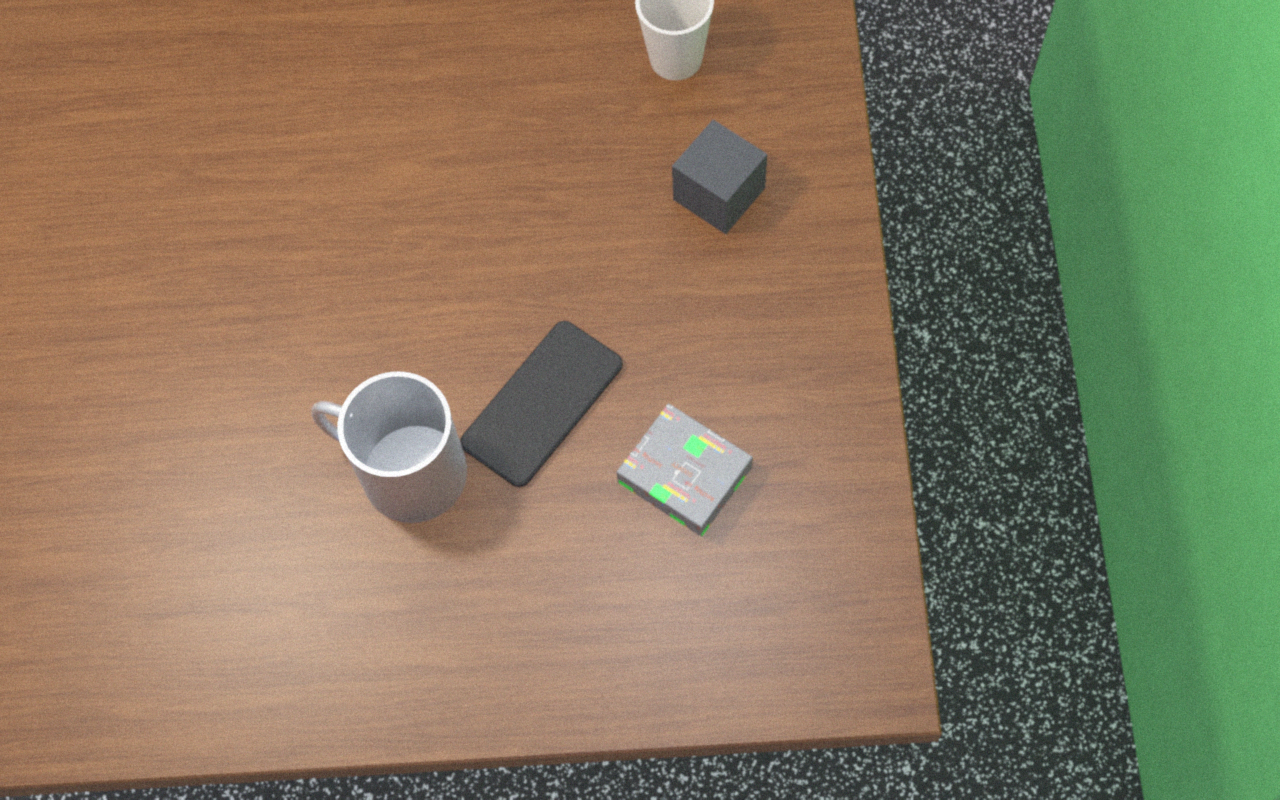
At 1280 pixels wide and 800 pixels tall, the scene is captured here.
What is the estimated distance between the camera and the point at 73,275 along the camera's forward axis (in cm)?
157.0

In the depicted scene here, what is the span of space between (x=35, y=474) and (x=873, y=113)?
1383 millimetres

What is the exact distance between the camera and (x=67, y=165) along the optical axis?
1.614 m

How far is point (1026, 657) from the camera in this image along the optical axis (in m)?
2.199

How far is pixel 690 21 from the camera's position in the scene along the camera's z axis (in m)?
1.618

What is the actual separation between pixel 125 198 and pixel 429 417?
363 mm

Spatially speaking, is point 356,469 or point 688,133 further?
point 688,133

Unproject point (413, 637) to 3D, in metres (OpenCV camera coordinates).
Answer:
(-0.179, 0.187, 1.431)

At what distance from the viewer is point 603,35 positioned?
1.649 m

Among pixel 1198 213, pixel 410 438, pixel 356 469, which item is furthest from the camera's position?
pixel 1198 213

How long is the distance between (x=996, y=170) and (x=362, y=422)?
128.9cm

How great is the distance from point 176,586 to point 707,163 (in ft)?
1.827

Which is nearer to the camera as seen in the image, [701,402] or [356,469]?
[356,469]

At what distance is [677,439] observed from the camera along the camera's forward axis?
4.798 feet

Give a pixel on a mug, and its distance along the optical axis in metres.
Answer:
(399, 441), 1.493 metres

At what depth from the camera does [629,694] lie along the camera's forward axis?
1.407m

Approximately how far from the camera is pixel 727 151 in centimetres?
153.0

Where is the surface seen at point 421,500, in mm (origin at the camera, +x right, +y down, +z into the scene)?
(-172, 79, 1428)

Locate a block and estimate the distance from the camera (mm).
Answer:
(719, 176), 1521 mm
